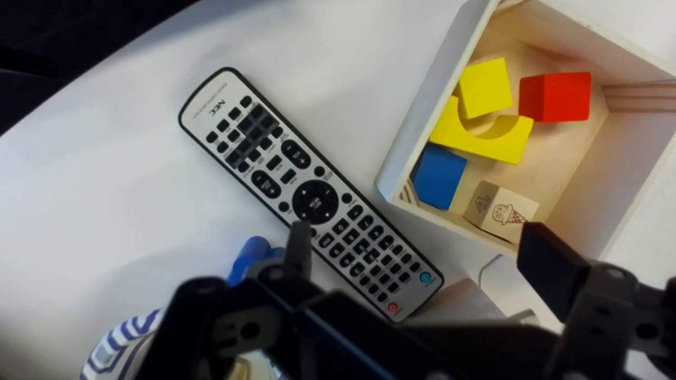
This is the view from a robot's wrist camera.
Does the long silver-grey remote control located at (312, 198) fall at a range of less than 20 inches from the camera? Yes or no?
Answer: Yes
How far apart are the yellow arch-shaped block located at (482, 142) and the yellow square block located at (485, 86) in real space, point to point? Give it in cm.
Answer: 3.4 centimetres
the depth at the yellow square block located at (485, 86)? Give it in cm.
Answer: 23.3 centimetres
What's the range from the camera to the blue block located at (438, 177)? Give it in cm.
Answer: 25.6 centimetres
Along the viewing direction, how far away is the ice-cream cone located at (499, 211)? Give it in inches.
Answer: 9.8 inches
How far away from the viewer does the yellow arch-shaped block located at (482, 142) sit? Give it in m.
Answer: 0.240 metres
